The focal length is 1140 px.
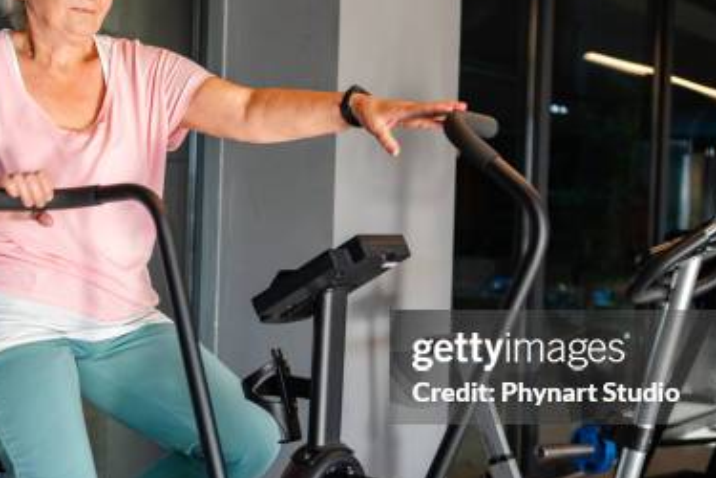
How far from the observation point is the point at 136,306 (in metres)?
1.82

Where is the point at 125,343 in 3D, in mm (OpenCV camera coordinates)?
(-369, 165, 1788)

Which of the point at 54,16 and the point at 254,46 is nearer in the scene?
the point at 54,16

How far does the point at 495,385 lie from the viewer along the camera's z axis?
3.99 meters

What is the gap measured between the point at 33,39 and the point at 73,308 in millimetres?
461

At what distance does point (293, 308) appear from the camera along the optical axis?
161 cm

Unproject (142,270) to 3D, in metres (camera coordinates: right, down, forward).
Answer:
(-0.36, 0.05, 1.88)

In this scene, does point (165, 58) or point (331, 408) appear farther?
point (165, 58)

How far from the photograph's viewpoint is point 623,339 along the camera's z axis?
12.2 ft

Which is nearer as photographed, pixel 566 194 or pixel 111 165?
pixel 111 165

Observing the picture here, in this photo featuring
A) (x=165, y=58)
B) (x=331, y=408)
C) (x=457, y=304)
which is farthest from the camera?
(x=457, y=304)

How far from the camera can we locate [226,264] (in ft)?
9.91

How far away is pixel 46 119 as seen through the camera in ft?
5.80

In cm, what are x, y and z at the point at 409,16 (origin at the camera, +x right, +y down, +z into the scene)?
(14, -60, 309)

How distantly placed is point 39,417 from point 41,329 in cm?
14

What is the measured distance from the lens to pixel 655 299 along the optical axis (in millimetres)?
2414

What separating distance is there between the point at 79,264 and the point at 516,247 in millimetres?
3153

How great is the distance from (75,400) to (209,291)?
53.7 inches

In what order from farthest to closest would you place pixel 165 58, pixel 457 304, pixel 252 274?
pixel 457 304
pixel 252 274
pixel 165 58

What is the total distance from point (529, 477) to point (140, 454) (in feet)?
7.22

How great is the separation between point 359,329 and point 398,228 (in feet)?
1.00

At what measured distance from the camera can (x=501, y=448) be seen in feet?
8.37

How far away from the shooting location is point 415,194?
3161 mm
